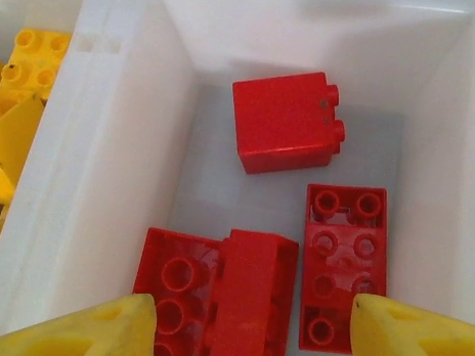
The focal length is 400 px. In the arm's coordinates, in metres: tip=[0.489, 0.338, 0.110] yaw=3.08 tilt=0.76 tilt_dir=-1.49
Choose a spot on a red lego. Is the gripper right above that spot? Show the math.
Red lego: at (222, 294)
Where the gripper would land: (272, 305)
Error right in the picture ≈ -0.018 m
Error up in the picture ≈ 0.004 m
Picture right, in the arm's axes = (cos(yaw), sin(yaw)) = (cos(3.08), sin(3.08)) = (-0.998, 0.062)
Picture up, in the arm's axes = (-sin(yaw), cos(yaw)) = (-0.062, -0.998)
Move = error right · picture right + error up · picture up = -0.018 · (-0.998, 0.062) + 0.004 · (-0.062, -0.998) = (0.018, -0.005) m
Target = tip + move = (0.489, 0.338) + (0.018, -0.005) = (0.507, 0.333) m
Distance to move = √(0.018² + (-0.005)²) = 0.019 m
Lined up (within 0.02 m)? 0.019 < 0.02, so yes
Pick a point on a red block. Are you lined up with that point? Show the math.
Red block: at (288, 130)
Where the gripper would land: (272, 305)
Error right in the picture ≈ 0.008 m
Error up in the picture ≈ 0.065 m
Picture right, in the arm's axes = (cos(yaw), sin(yaw)) = (cos(3.08), sin(3.08)) = (-0.998, 0.062)
Picture up, in the arm's axes = (-sin(yaw), cos(yaw)) = (-0.062, -0.998)
Move = error right · picture right + error up · picture up = 0.008 · (-0.998, 0.062) + 0.065 · (-0.062, -0.998) = (-0.012, -0.064) m
Target = tip + move = (0.489, 0.338) + (-0.012, -0.064) = (0.477, 0.274) m
Distance to move = √((-0.012)² + (-0.064)²) = 0.065 m
Lined up (within 0.02 m)? 0.065 ≥ 0.02, so no
